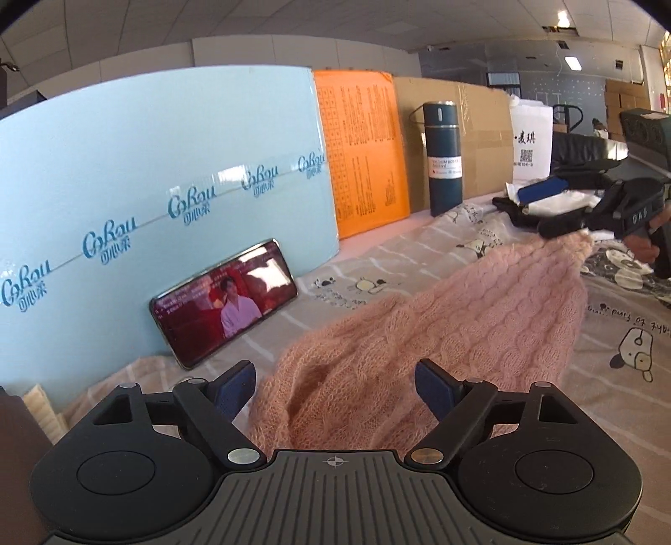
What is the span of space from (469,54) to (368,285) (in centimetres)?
656.7

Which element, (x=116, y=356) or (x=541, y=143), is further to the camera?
(x=541, y=143)

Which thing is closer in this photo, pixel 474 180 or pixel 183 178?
pixel 183 178

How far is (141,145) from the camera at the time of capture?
0.697ft

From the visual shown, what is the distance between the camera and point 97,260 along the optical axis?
205 mm

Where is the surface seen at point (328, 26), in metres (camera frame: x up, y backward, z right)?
(3.736, -3.313, -0.115)

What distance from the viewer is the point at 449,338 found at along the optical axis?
0.701 feet

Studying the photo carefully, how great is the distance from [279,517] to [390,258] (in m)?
0.38

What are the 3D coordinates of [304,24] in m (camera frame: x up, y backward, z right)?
(3.583, -3.125, -0.440)

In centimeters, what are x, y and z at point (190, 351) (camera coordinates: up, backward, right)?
(-5.9, -26.6, -13.6)

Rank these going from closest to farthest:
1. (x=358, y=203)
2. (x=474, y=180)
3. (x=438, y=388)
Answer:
(x=438, y=388) → (x=358, y=203) → (x=474, y=180)

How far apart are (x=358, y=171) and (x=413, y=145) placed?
0.14 m

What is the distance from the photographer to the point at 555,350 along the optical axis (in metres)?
0.19

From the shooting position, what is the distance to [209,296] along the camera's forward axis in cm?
28.7

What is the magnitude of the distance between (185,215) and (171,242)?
0.03 metres

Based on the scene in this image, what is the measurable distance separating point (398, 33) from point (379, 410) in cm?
558.5

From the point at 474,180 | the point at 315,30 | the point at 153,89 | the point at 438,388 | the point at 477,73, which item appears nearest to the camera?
the point at 438,388

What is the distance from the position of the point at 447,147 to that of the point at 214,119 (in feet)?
1.33

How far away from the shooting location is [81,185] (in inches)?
7.05

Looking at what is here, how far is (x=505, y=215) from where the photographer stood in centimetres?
45.9

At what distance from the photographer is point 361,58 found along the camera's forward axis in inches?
168.44

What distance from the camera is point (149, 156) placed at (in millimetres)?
222

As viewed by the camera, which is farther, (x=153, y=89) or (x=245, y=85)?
(x=245, y=85)
